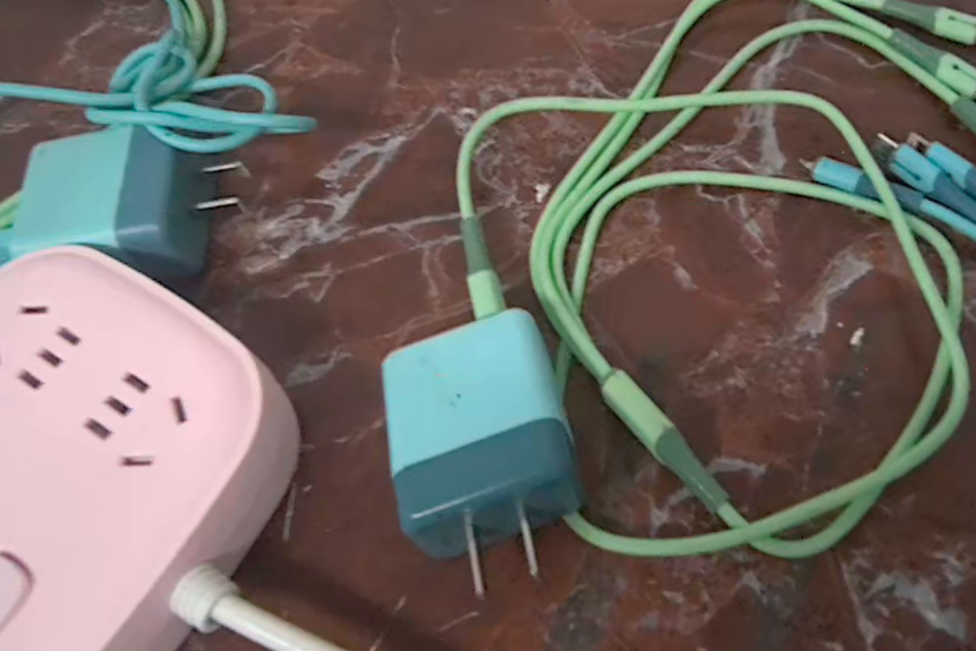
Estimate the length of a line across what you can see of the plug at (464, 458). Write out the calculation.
True span: about 4.2 cm
Endpoints: (393, 478), (569, 431)
Span in pixels = sqrt((569 - 393)^2 + (478 - 431)^2) = 182 px
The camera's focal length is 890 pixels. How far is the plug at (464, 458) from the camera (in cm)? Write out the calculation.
Distance from the camera = focal length * true span / span in pixels = 890 * 4.2 / 182 = 20.5 cm
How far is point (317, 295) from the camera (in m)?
0.265
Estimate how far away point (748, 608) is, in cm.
21.3
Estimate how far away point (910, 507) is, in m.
0.223
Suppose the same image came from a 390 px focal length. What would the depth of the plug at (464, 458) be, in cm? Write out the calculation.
Distance from the camera = focal length * true span / span in pixels = 390 * 4.2 / 182 = 9.0 cm
